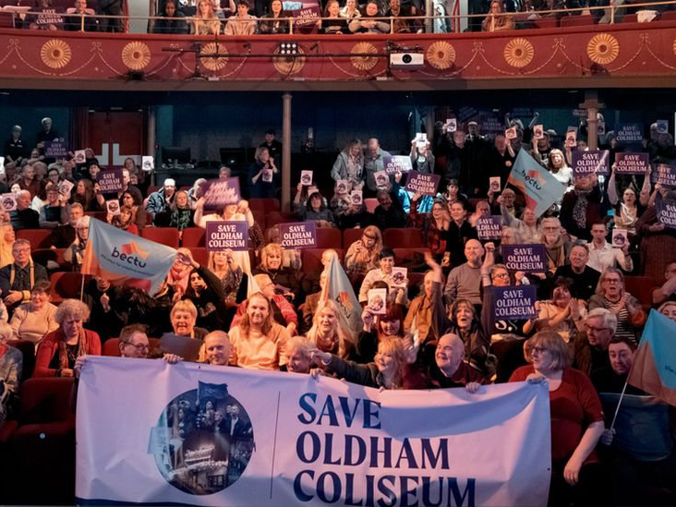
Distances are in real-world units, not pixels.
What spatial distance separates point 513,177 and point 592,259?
5.33 feet

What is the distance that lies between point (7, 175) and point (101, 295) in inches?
325

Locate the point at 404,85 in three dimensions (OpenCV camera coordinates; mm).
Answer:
(1045, -2625, 18092)

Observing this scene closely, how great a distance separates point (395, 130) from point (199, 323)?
13248 millimetres

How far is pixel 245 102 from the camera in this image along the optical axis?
64.4ft

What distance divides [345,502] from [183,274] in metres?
4.13

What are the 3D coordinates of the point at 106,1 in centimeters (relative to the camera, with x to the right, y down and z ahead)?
(-392, -427, 1956)

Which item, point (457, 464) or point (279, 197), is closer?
point (457, 464)

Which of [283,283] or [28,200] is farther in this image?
[28,200]

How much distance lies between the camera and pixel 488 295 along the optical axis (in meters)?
10.0

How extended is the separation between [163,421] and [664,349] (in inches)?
129

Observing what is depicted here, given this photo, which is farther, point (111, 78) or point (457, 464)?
point (111, 78)

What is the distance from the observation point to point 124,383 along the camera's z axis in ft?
24.7

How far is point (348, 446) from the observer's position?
7314 millimetres

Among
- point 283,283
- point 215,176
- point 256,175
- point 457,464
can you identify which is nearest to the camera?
point 457,464

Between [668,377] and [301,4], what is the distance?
14.7m

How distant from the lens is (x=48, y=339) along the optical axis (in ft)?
28.8

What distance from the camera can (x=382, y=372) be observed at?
7.64 meters

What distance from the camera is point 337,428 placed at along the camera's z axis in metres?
7.35

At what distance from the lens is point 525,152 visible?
13.9 m

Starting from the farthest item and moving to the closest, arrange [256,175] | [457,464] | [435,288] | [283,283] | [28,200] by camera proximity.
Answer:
[256,175] > [28,200] > [283,283] > [435,288] > [457,464]

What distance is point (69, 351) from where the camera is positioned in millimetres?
8773

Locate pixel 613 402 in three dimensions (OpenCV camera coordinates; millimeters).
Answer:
(1822, 983, 7675)
